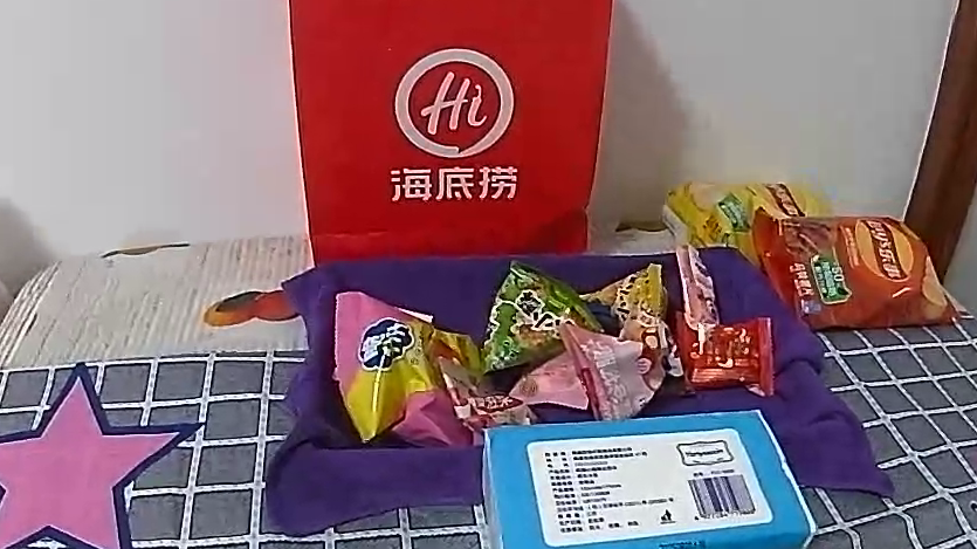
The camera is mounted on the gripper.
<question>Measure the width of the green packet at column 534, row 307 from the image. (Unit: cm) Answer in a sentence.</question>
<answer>The real-world width of the green packet at column 534, row 307 is close to 6.2 centimetres.</answer>
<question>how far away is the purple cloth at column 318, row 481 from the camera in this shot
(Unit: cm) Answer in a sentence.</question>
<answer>The camera sees the purple cloth at column 318, row 481 at a depth of 37.4 centimetres.</answer>
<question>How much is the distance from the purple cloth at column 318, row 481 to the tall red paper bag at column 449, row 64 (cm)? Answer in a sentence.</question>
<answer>In the real scene, the purple cloth at column 318, row 481 and the tall red paper bag at column 449, row 64 are separated by 29.2 centimetres, point to point.</answer>
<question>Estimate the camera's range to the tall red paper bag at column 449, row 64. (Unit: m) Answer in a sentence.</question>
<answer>Looking through the camera, the tall red paper bag at column 449, row 64 is about 0.467 metres away.</answer>
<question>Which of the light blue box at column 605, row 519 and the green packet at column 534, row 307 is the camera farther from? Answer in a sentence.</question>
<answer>Checking the light blue box at column 605, row 519 against the green packet at column 534, row 307, the farther from the camera turns out to be the green packet.</answer>
